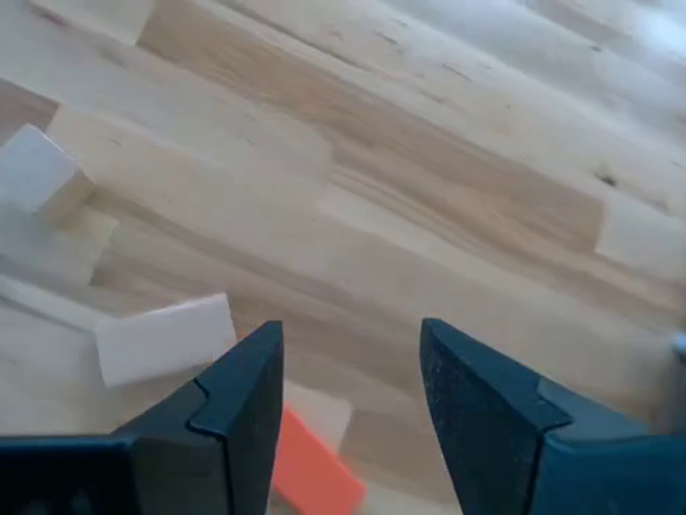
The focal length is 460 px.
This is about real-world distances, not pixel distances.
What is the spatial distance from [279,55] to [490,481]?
0.246 metres

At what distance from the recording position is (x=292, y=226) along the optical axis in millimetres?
247

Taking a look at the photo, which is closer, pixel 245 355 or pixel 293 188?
pixel 245 355

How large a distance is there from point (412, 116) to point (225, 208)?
122 mm

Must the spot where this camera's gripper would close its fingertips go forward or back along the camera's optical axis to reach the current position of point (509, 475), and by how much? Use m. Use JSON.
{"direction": "back", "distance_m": 0.041}

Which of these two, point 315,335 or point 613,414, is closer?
point 613,414

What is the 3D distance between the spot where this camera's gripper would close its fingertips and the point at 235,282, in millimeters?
139

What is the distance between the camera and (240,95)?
25.1cm

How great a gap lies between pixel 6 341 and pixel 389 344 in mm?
187

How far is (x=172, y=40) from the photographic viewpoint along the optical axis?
245mm

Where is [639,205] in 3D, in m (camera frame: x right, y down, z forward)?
(0.190, -0.034, 0.310)

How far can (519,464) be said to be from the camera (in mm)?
66

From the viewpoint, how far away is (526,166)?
292 mm

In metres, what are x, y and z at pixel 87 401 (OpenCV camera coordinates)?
(-0.120, 0.067, 0.209)

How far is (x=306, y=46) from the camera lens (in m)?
0.265

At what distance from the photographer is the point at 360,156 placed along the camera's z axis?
0.264m

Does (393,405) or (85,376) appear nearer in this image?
(85,376)

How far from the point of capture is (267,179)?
0.248m

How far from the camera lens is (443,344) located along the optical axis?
0.092m

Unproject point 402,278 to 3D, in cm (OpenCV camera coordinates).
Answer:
(3.2, 1.1, 25.9)

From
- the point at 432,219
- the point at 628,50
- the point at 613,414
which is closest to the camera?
the point at 613,414

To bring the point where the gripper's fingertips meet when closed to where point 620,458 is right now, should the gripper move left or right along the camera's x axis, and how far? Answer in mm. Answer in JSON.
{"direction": "right", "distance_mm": 24}

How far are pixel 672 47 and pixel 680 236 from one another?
135mm

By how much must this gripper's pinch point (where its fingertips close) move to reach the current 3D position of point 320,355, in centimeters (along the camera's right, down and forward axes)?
(-1.5, 3.2, 13.2)

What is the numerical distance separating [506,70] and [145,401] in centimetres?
28.4

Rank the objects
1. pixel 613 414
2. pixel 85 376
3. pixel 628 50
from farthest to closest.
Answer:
1. pixel 628 50
2. pixel 85 376
3. pixel 613 414

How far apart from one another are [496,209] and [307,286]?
12.4cm
